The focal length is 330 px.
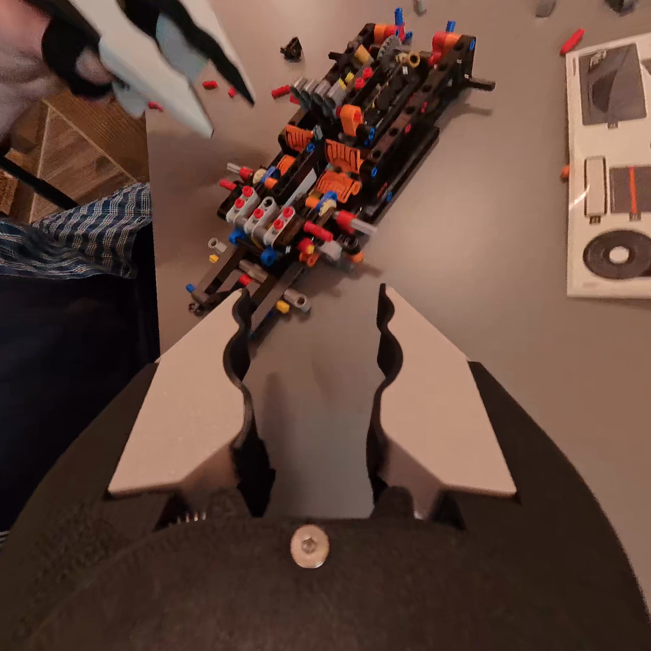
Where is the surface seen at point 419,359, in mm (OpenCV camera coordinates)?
(26, 9, 94)

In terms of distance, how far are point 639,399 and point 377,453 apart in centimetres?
11.8

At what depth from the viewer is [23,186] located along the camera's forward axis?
1958 millimetres

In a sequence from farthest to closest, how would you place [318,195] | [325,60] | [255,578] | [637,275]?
[325,60] > [318,195] > [637,275] > [255,578]

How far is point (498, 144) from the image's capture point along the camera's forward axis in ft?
0.61

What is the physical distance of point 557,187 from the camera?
0.547 ft

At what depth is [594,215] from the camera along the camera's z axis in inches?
5.99

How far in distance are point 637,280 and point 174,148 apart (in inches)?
13.07

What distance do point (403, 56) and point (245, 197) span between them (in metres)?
0.12

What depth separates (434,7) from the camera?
9.37 inches

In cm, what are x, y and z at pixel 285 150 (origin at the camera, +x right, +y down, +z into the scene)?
(-2.6, -11.1, 20.4)

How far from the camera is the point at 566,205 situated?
0.535ft

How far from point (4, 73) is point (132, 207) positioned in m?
0.18

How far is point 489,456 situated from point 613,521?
9.5 centimetres

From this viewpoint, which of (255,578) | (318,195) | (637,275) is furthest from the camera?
(318,195)

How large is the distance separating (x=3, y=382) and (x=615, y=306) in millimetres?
324

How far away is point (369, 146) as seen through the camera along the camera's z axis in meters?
0.18

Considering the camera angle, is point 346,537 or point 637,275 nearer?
point 346,537

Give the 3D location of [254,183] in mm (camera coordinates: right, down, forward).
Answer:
(-45, -89, 200)

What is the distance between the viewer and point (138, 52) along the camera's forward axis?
0.563 feet

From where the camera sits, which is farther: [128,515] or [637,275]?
[637,275]

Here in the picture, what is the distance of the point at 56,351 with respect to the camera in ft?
0.74
